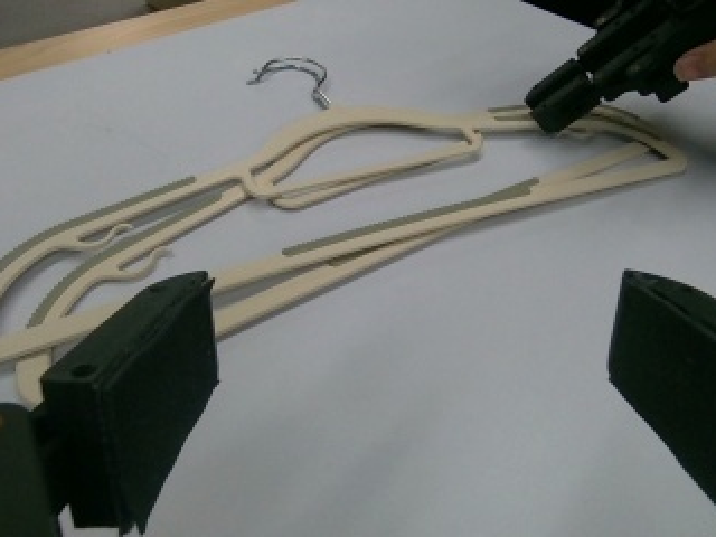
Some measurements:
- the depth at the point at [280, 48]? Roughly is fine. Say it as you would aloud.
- Forty centimetres
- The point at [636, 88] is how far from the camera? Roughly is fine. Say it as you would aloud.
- Thirty centimetres
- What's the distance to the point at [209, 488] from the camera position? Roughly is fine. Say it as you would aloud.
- Seventeen centimetres
